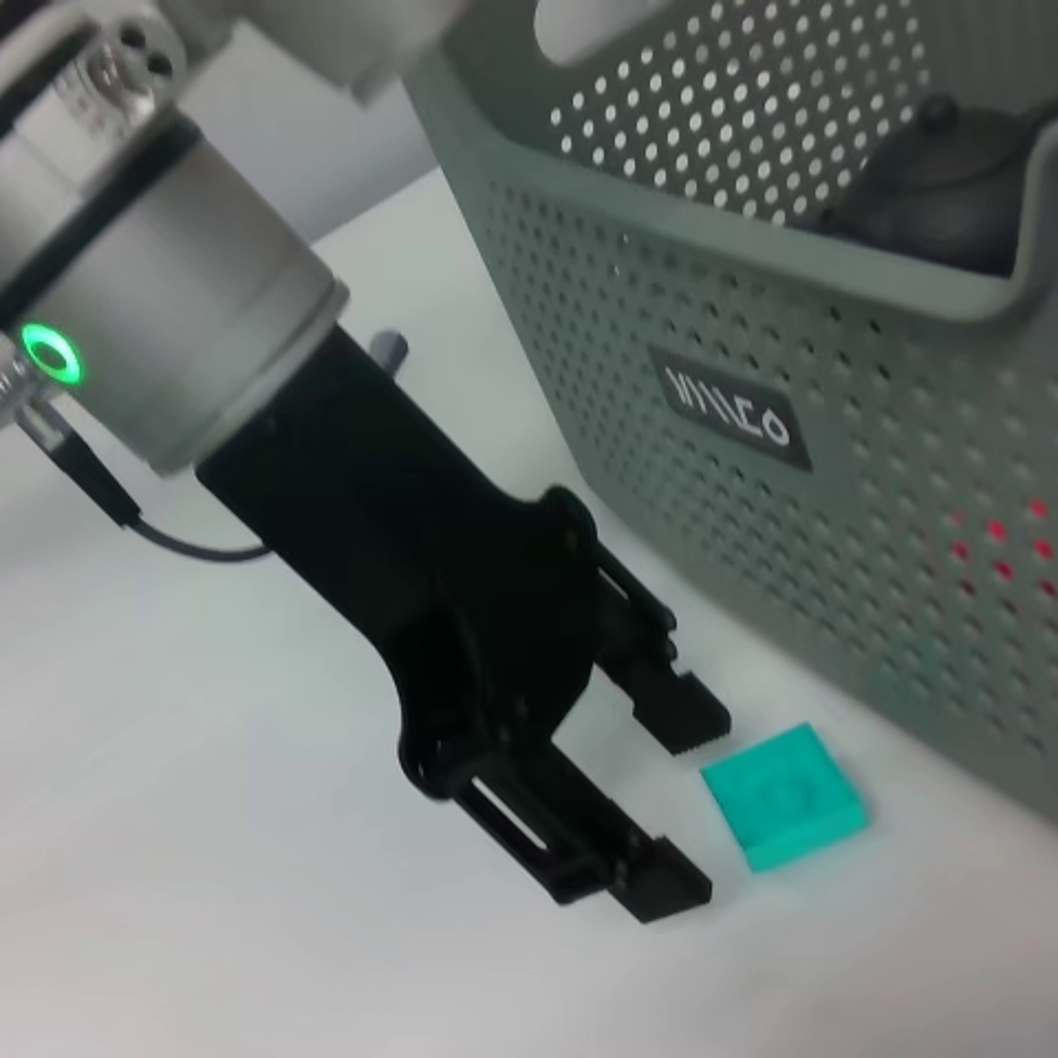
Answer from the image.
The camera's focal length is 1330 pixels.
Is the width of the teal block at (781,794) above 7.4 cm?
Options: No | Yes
No
